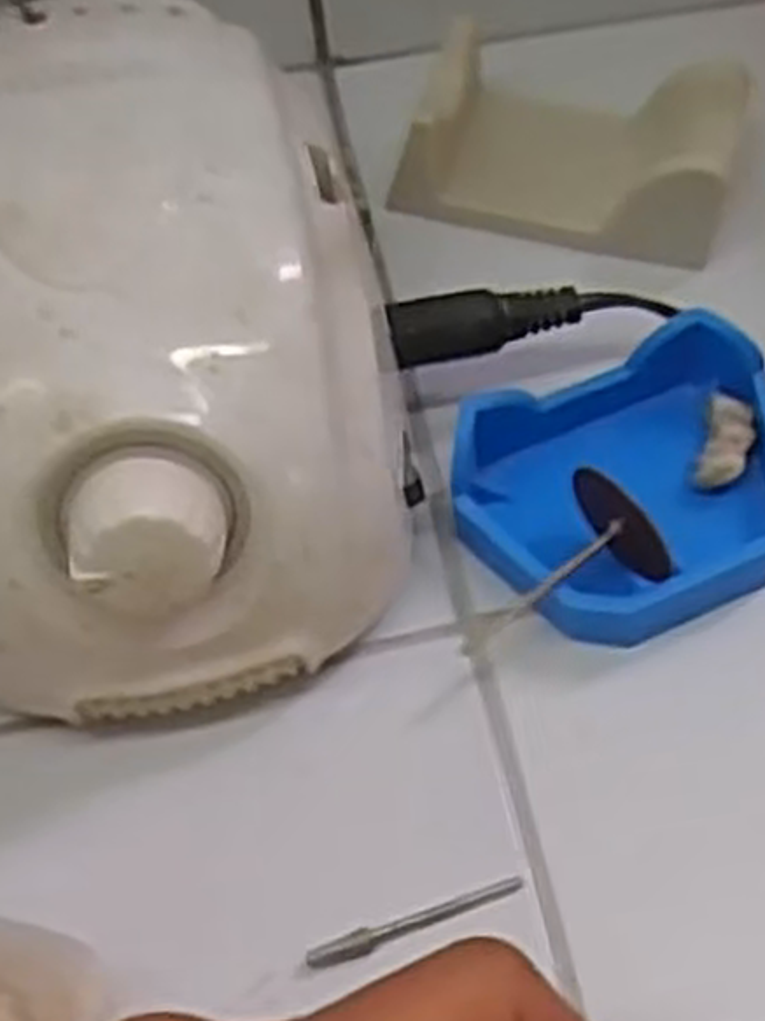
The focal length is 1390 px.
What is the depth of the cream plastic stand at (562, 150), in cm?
37.6
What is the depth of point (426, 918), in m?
0.27
